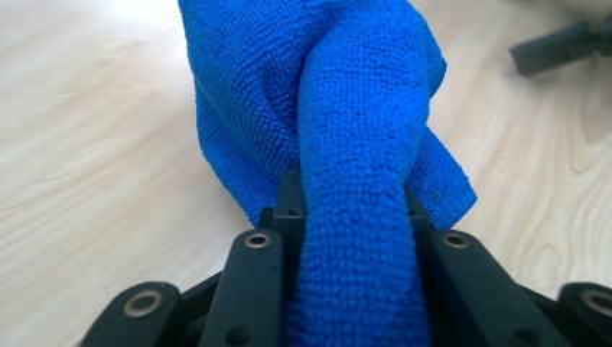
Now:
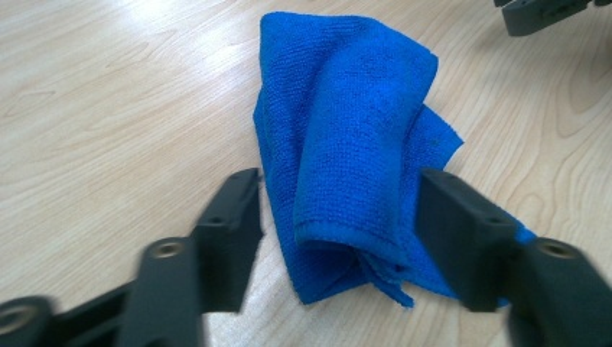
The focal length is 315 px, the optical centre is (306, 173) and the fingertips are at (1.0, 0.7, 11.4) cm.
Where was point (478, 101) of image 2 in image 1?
[488, 131]
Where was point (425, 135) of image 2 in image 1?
[422, 183]
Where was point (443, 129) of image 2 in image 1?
[451, 177]
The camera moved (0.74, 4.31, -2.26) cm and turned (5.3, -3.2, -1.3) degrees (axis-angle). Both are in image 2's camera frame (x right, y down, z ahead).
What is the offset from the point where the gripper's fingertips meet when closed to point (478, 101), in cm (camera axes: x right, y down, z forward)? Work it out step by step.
Match in image 1: (488, 131)
Lens distortion: small
Without the rotation = (488, 131) rotated by (-5.3, 3.2, 1.3) degrees = (511, 164)
Shift in y = 164 - 101 = 63 px
Pixels from centre = 164 - 173 = -9 px
Depth = (focal length * move down - pixels from centre * move ahead) / shift = (315 * 4.31 - (-9) * (-2.26)) / 63 = (1357.65 - 20.34) / 63 = 1337.31 / 63 = 21.2 cm
Right of the camera ~ 11.7 cm
Down from the camera ~ -4.9 cm
From the fingertips = (right, down, depth) - fingertips = (11.7, -4.9, 21.2) - (1.0, 0.7, 11.4) = (10.7, -5.6, 9.8) cm
Between the fingers? no
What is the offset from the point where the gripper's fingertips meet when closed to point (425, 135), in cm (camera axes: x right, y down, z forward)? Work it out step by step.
Match in image 1: (422, 183)
Lens distortion: small
Without the rotation = (422, 183) rotated by (-5.3, 3.2, 1.3) degrees = (443, 216)
Shift in y = 216 - 135 = 81 px
Pixels from centre = 216 - 173 = 43 px
Depth = (focal length * move down - pixels from centre * move ahead) / shift = (315 * 4.31 - 43 * (-2.26)) / 81 = (1357.65 - (-97.18)) / 81 = 1454.83 / 81 = 18.0 cm
Right of the camera = (x - centre x) * depth / focal length = (425 - 306) * 18.0 / 315 = 6.8 cm
Down from the camera = (y - centre y) * depth / focal length = (135 - 173) * 18.0 / 315 = -2.2 cm
From the fingertips = (right, down, depth) - fingertips = (6.8, -2.2, 18.0) - (1.0, 0.7, 11.4) = (5.8, -2.9, 6.6) cm
Between the fingers? no
